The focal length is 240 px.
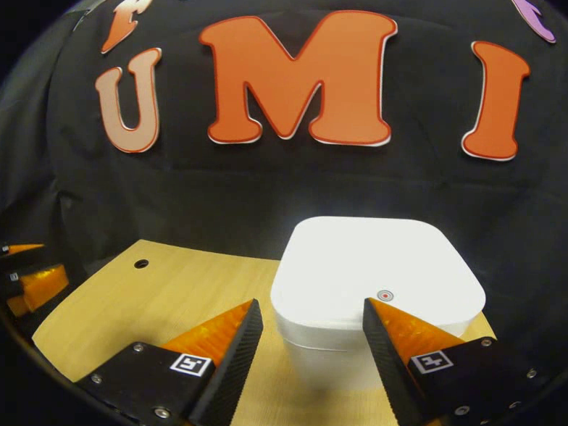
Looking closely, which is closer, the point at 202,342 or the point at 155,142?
the point at 202,342

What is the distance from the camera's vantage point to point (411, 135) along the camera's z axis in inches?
14.17

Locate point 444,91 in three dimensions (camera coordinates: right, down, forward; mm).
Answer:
(282, -248, 287)

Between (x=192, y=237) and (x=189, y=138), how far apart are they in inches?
13.96

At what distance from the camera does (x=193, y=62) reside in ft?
1.120

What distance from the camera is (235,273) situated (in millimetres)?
618

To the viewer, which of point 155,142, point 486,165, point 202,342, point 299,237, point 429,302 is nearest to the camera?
point 202,342

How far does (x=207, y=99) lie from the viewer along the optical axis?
39.3 centimetres

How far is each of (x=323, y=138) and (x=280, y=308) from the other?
0.342 m

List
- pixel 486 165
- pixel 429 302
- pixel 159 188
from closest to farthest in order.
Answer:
pixel 429 302
pixel 486 165
pixel 159 188

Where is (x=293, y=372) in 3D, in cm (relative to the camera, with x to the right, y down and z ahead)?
(0.6, 33.2, 33.2)

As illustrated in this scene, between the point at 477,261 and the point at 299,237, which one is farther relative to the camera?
the point at 477,261

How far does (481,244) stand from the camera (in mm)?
473

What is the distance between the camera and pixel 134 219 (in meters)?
0.696

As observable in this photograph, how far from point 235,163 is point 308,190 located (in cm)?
16.8

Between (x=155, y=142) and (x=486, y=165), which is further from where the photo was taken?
(x=155, y=142)

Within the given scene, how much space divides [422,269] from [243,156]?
39.9 centimetres

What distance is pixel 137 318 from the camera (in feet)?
1.412

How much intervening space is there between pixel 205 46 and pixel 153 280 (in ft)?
2.200

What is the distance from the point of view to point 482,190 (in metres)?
0.385

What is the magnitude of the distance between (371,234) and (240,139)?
32.0cm

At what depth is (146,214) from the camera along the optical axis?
0.659 meters

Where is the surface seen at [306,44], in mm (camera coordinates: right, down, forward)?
(29, -320, 291)
